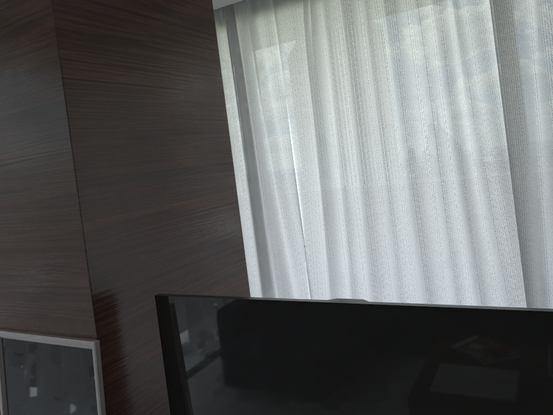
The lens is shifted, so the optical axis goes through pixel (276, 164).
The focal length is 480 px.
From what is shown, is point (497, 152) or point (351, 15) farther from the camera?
point (351, 15)

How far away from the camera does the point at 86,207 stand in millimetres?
1382

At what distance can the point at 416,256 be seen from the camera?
7.94ft

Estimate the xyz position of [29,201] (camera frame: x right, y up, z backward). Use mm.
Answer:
(-763, -114, -1472)

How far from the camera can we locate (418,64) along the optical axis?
238 cm

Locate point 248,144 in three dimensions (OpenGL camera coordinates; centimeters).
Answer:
(-17, 12, -285)

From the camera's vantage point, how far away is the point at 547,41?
1992 mm

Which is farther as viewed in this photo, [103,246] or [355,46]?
[355,46]

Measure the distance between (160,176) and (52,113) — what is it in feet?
1.35

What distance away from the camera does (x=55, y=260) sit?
4.70 feet

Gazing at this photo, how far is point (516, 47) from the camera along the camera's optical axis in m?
2.10

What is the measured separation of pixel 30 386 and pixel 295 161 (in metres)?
1.65

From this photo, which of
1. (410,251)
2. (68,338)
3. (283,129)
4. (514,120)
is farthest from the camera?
(283,129)

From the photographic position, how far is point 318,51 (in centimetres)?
256

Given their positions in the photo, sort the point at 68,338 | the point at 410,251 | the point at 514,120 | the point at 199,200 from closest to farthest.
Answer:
the point at 68,338
the point at 199,200
the point at 514,120
the point at 410,251

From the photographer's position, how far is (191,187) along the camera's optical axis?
1.79 meters

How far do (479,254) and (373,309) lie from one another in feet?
4.41

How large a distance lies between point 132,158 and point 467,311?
1.08 m

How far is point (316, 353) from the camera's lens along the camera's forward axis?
119cm

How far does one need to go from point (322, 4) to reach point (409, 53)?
1.85 ft

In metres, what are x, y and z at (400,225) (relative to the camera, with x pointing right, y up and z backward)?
(0.64, -0.31, -2.46)

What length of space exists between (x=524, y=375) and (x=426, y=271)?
4.62ft

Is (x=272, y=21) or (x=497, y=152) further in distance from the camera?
(x=272, y=21)
